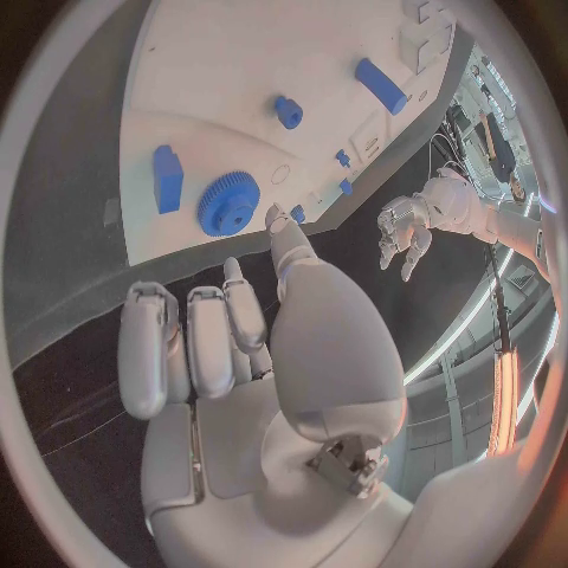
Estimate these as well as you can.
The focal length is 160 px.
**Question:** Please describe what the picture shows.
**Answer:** The picture shows a pale robotic hand in the foreground reaching towards a light-coloured board bearing several blue parts, including a toothed gear, with another robotic hand visible to the right.

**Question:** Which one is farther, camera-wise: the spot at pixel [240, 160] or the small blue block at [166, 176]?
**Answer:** I think the spot at pixel [240, 160].

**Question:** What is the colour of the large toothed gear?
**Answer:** The large toothed gear is blue.

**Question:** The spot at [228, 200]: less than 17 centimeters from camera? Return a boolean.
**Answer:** true

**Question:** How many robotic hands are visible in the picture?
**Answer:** Two robotic hands.

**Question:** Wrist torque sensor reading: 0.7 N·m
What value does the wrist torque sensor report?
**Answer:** The wrist torque sensor reports 0.7 N·m.

